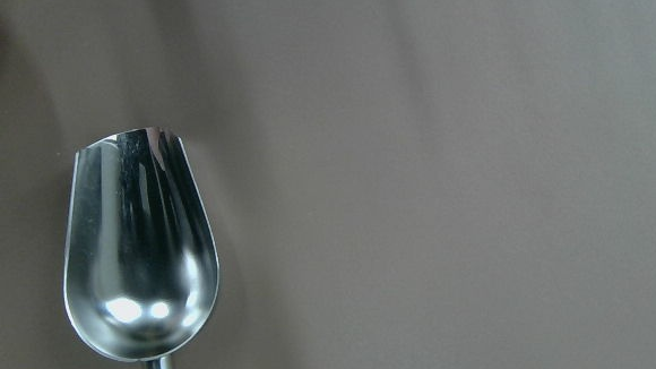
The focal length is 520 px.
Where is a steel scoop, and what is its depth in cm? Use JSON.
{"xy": [141, 264], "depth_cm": 33.5}
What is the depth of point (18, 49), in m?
0.361
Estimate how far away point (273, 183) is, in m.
0.365
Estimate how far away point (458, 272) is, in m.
0.367
